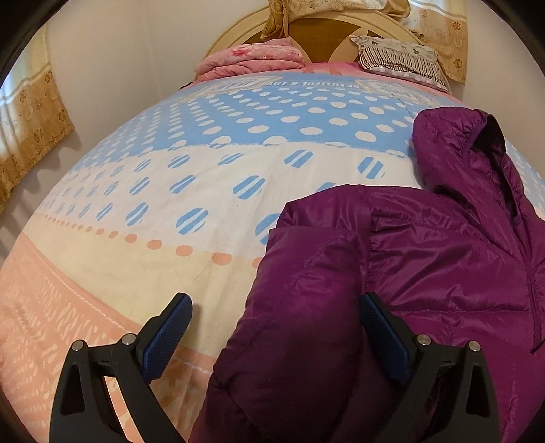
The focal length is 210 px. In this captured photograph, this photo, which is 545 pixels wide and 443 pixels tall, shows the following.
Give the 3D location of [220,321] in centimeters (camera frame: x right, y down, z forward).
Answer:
(-3.0, 4.9, 10.8)

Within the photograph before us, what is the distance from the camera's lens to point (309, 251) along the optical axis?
91 mm

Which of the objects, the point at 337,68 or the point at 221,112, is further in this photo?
the point at 337,68

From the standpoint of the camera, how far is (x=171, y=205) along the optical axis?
0.18m

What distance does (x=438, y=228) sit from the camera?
9.9 centimetres

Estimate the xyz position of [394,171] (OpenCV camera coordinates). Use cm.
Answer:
(12.2, -6.3, 18.2)

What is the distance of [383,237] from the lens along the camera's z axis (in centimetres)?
10.6

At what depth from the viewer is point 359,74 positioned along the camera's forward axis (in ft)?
2.20

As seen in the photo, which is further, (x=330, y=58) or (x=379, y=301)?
(x=330, y=58)

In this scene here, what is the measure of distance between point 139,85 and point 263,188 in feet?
6.41

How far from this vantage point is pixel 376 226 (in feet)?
0.35

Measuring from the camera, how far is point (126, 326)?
0.11 metres

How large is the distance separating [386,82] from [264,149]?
2.515 feet

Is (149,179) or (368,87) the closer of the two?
(149,179)

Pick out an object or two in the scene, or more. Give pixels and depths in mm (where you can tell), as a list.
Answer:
- striped pillow [399,56]
- folded pink blanket [252,58]: 757 mm
- jacket [426,259]: 93 mm
- bedspread [204,177]: 197 mm

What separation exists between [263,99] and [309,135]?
9.05 inches

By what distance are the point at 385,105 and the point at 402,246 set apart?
0.40 metres

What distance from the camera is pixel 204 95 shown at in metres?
0.53
